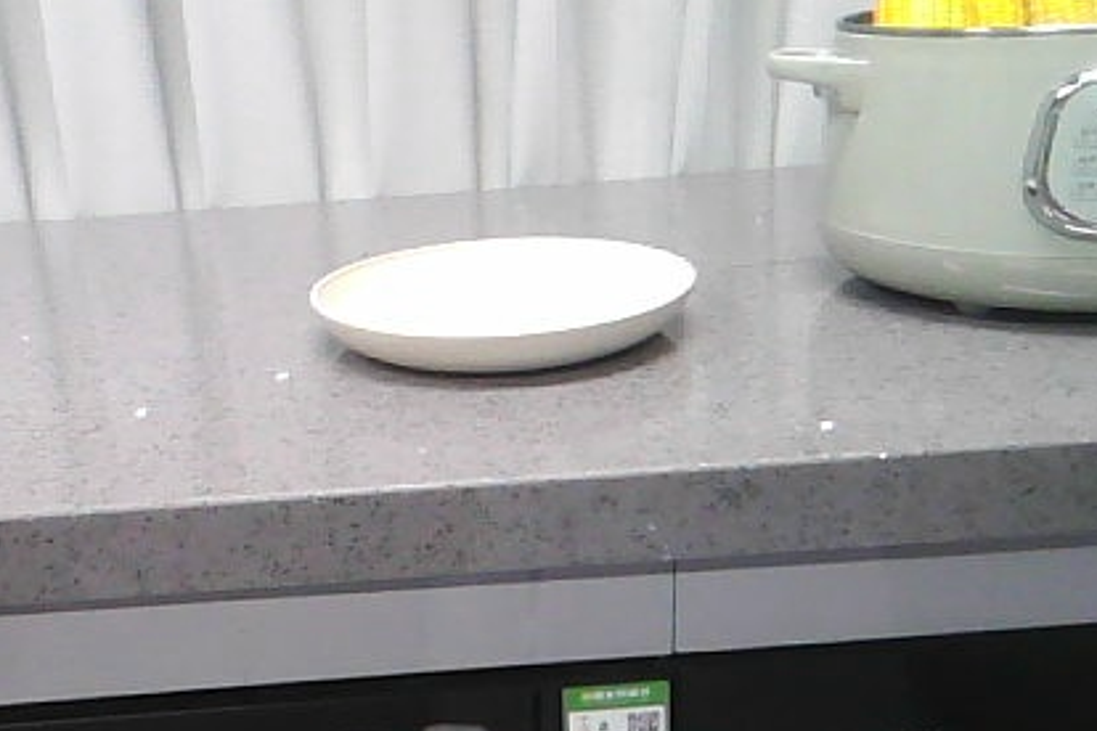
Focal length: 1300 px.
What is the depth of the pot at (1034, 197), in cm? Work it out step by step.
Actual span ≈ 12.3 cm
Opposite edges: (1024, 30), (1042, 308)
Span in pixels = √((1042 − 1024)² + (308 − 30)²) = 279 px
Distance = focal length × actual span ÷ span in pixels = 1300 × 12.3 ÷ 279 = 57.3 cm
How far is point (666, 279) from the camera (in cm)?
67.2
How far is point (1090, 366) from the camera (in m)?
0.56
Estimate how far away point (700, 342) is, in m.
0.64
